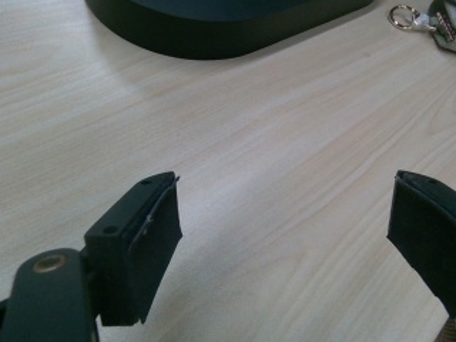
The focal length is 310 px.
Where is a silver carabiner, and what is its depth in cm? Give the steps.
Location: (419, 24)
Opposite edges: (388, 17), (429, 17)
Apparent size = 429 - 388 = 41 px
True size ≈ 3.7 cm
Distance = focal length × true size / apparent size = 310 × 3.7 / 41 = 28.0 cm
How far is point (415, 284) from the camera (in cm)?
15.8
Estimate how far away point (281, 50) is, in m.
0.229
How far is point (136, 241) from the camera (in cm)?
7.0
